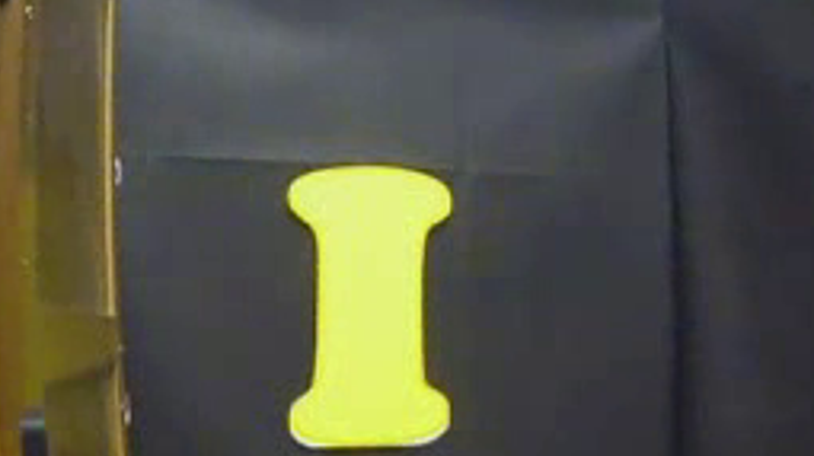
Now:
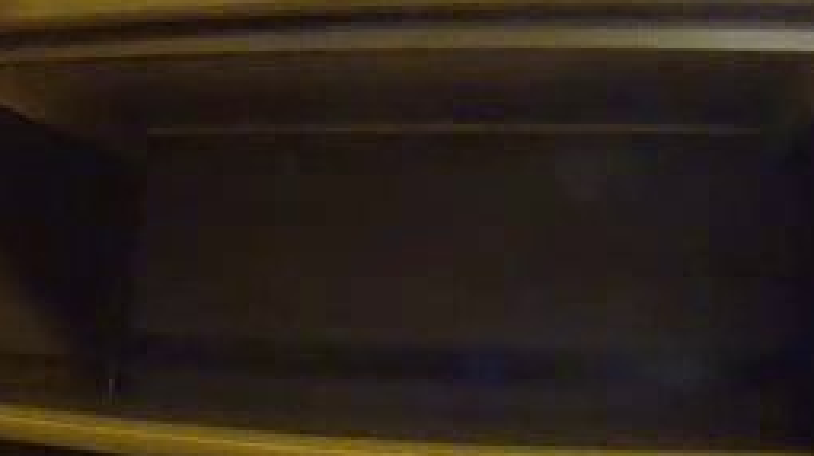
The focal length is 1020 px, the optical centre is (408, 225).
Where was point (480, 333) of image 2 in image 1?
out of view
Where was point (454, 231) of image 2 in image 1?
out of view
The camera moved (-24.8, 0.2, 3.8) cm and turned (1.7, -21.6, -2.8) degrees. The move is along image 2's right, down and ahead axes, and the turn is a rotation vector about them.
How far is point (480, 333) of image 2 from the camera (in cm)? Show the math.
In image 1: out of view, so can't triangulate
Depth by eye ≈ 83.3 cm
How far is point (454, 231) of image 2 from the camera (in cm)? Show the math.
In image 1: out of view, so can't triangulate
Depth by eye ≈ 85.3 cm
